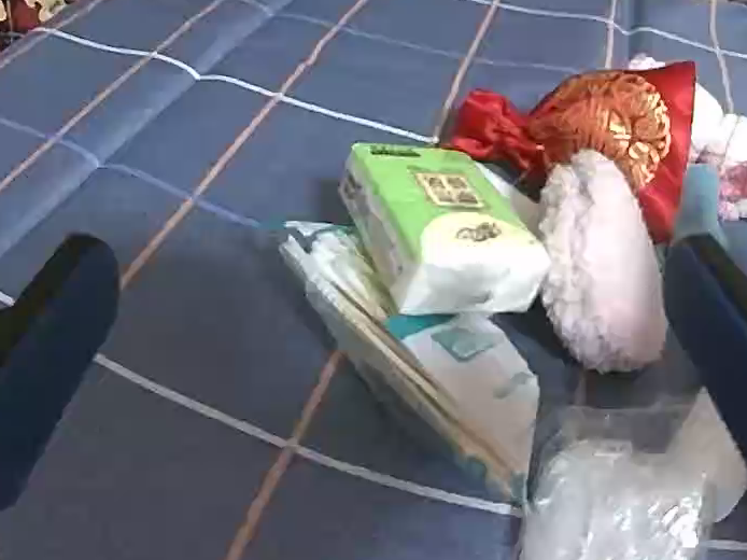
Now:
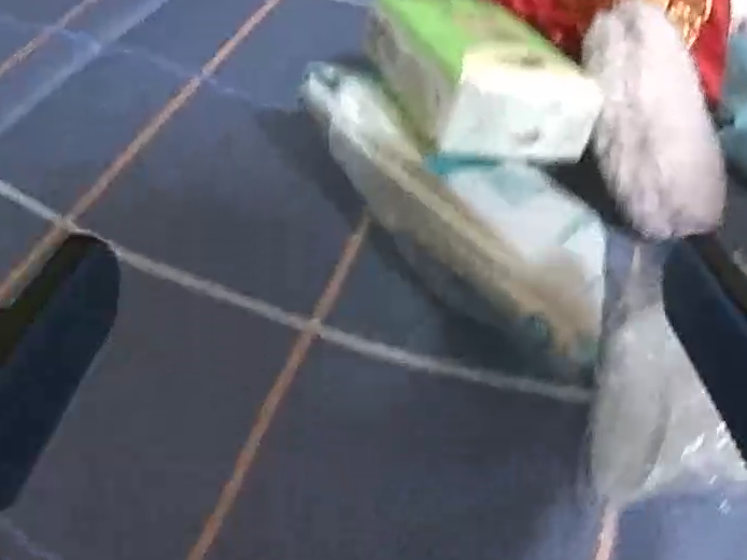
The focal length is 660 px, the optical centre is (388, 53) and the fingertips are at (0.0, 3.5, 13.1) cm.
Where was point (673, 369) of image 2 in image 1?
[596, 495]
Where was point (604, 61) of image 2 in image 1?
[557, 219]
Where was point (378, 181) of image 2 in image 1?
[347, 329]
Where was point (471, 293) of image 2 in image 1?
[424, 429]
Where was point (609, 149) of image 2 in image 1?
[554, 303]
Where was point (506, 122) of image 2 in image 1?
[459, 288]
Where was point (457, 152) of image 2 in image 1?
[416, 312]
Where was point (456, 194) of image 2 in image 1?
[413, 352]
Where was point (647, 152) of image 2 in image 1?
[589, 307]
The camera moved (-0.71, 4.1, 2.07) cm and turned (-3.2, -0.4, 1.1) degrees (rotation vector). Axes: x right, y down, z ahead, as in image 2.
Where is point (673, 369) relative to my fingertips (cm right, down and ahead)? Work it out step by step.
In image 1: (596, 495)
Lens distortion: too large to triangulate
Depth by eye ≈ 13.9 cm
Right of the camera ≈ 7.1 cm
Down from the camera ≈ 7.8 cm
Offset = (right, down, depth) − fingertips = (7.1, 7.8, 13.9) − (0.0, 3.5, 13.1) = (7.1, 4.3, 0.8) cm
Between the fingers? no
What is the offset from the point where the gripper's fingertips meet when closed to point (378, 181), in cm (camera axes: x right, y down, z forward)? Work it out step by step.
In image 1: (347, 329)
Lens distortion: too large to triangulate
Depth by eye ≈ 17.2 cm
Right of the camera = (x − centre x) × depth ÷ focal length = (378 − 388) × 17.2 ÷ 660 = -0.3 cm
Down from the camera = (y − centre y) × depth ÷ focal length = (181 − 53) × 17.2 ÷ 660 = 3.3 cm
Offset = (right, down, depth) − fingertips = (-0.3, 3.3, 17.2) − (0.0, 3.5, 13.1) = (-0.3, -0.2, 4.1) cm
Between the fingers? no
